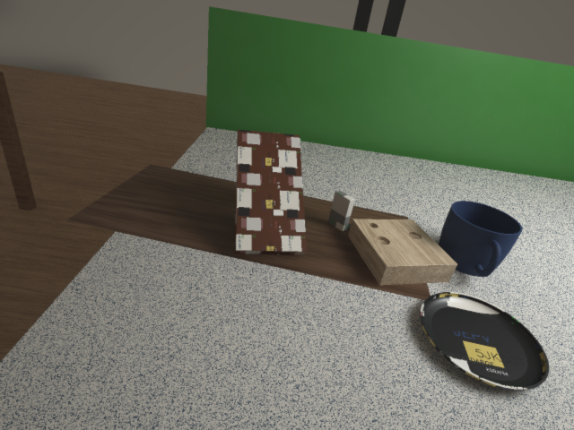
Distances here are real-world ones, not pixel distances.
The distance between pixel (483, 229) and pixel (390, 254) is 5.3 inches.
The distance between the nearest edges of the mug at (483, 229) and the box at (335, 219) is 5.7 inches.
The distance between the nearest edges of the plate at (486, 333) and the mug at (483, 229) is 1.6 inches.
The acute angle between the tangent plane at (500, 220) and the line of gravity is 1°.
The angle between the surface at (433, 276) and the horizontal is 90°.
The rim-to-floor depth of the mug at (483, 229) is 3.1 inches.
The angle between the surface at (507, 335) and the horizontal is 1°.
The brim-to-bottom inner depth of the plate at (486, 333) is 0.4 inches.
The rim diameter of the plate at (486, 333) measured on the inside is 5.2 inches.
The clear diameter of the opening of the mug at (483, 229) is 3.7 inches.
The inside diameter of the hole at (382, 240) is 0.9 inches.
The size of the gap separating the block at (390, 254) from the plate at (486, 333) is 1.3 inches.
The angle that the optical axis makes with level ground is 29°.
